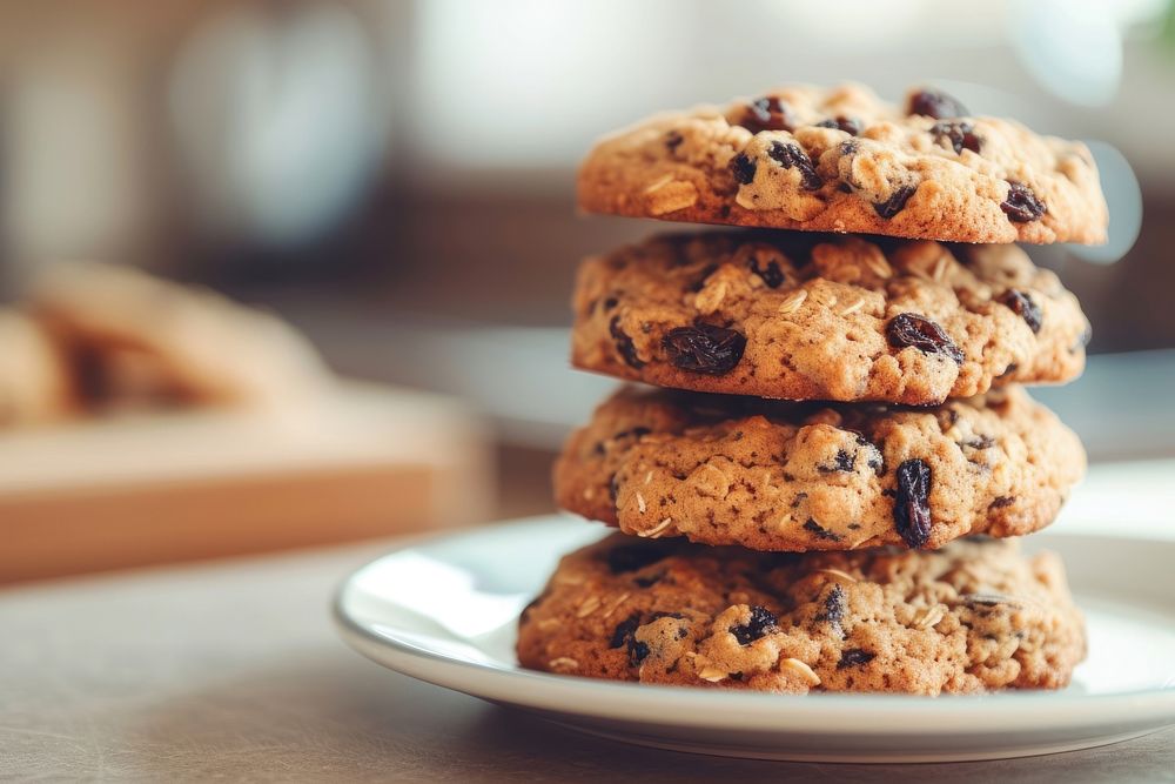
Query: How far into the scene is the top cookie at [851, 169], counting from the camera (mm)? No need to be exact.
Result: 291 millimeters.
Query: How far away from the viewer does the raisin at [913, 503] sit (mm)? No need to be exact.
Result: Approximately 290 millimeters.
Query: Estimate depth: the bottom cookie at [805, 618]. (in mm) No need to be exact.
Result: About 295 millimeters from the camera.
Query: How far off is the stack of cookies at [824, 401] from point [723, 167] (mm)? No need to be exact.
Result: Looks like 38 millimeters.
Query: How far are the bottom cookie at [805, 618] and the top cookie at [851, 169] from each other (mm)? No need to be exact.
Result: Somewhere around 64 millimeters.
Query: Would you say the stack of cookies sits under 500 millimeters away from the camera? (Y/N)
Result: Y.
